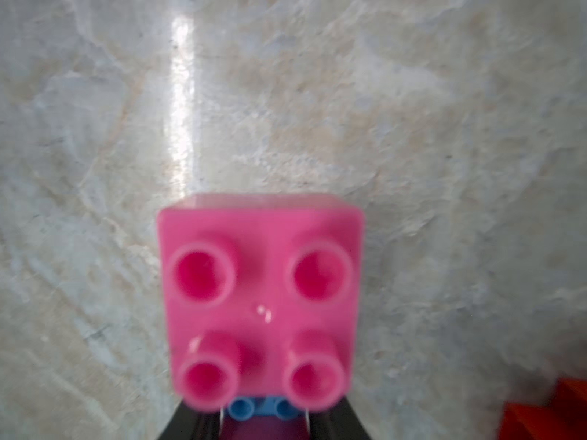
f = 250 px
What's the distance to pixel (82, 102) from the camera position?
(A) 11.1 cm
(B) 6.0 cm
(A)
Which lies at the greater depth: pixel (166, 40) or pixel (83, 263)?
(A) pixel (83, 263)
(B) pixel (166, 40)
(A)
What's the camera depth reading for pixel (229, 37)?
(A) 10.4 cm
(B) 4.1 cm
(C) 16.4 cm
(D) 6.5 cm
(A)
i need the depth for pixel (28, 208)
(A) 12.4 cm
(B) 5.7 cm
(C) 8.4 cm
(D) 3.9 cm
(A)
What is the depth value of pixel (227, 33)?
(A) 10.3 cm
(B) 5.6 cm
(C) 3.0 cm
(D) 19.1 cm
(A)
Report the depth value at pixel (296, 76).
(A) 10.6 cm
(B) 5.6 cm
(C) 38.3 cm
(D) 20.1 cm
(A)
How far apart are pixel (82, 102) and pixel (166, 40) in real space, point to point?
(A) 18.5 cm
(B) 5.1 cm
(C) 9.7 cm
(D) 35.1 cm
(B)
